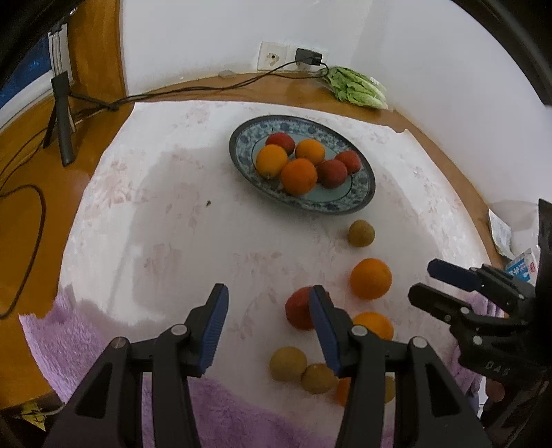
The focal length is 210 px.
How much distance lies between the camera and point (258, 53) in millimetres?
390

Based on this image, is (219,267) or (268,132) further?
(268,132)

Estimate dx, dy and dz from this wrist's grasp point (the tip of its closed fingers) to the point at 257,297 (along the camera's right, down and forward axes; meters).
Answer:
(-0.007, 0.011, 0.021)

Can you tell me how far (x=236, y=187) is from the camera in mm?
202

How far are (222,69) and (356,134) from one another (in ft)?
1.15

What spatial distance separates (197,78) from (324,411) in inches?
23.20

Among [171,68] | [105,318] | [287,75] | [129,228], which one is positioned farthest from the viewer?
[287,75]

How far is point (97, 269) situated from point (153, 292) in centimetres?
5.9

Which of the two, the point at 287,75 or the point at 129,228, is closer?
the point at 129,228

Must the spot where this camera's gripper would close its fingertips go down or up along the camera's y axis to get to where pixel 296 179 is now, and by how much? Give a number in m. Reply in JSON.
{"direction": "up", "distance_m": 0.085}

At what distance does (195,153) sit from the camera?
0.718ft

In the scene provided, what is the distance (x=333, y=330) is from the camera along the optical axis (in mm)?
77

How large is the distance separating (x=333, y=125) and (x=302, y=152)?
0.558 feet

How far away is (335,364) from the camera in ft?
0.21

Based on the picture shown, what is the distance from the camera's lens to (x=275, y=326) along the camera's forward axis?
14.3 cm

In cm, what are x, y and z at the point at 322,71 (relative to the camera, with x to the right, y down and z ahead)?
(14.3, -42.7, 41.1)

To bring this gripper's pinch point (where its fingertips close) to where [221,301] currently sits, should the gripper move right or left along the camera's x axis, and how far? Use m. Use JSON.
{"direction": "left", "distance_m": 0.023}

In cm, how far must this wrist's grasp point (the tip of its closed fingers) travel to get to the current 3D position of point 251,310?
2.7

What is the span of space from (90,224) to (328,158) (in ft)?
0.93

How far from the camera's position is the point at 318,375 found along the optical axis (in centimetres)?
11.1

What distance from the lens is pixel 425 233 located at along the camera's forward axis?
22.9cm

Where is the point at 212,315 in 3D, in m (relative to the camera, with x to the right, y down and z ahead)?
(-0.024, 0.036, 0.087)

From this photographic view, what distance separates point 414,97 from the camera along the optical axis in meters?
0.45

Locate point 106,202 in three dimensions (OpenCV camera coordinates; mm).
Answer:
(-161, -33, 165)

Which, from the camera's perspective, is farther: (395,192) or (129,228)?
(395,192)

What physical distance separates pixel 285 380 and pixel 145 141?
0.29 meters

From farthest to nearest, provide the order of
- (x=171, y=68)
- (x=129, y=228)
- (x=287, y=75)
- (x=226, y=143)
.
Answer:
(x=287, y=75) → (x=171, y=68) → (x=226, y=143) → (x=129, y=228)
